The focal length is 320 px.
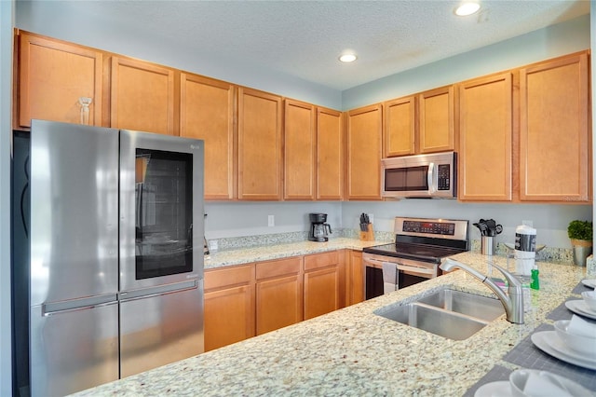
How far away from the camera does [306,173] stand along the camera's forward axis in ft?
11.3

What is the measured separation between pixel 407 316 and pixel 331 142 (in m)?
2.43

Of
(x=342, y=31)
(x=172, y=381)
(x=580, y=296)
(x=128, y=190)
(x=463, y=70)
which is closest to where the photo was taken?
(x=172, y=381)

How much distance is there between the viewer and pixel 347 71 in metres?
3.41

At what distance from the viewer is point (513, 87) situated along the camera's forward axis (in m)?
2.51

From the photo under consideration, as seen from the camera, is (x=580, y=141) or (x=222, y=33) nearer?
(x=580, y=141)

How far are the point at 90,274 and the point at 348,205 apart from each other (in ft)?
9.69

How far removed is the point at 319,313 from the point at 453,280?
157 centimetres

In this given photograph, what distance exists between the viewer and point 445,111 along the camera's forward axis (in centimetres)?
292

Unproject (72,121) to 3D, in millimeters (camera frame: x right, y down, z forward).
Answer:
(-1466, -499, 2104)

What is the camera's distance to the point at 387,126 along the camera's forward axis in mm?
3357

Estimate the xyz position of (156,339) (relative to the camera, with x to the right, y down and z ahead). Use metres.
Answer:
(-0.90, 0.90, 2.07)

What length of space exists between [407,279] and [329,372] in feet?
6.99

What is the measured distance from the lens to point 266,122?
10.3ft

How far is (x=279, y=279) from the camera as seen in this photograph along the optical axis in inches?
113

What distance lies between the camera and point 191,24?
8.09 ft

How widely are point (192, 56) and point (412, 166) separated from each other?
226 centimetres

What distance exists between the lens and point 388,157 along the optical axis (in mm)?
3355

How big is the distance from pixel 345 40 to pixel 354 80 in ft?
3.45

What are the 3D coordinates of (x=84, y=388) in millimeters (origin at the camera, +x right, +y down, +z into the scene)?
(-1194, 1058, 1810)

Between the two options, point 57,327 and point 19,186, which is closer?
point 57,327

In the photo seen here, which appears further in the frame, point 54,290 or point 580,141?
point 580,141

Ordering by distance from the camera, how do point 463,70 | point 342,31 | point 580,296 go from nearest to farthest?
point 580,296 < point 342,31 < point 463,70
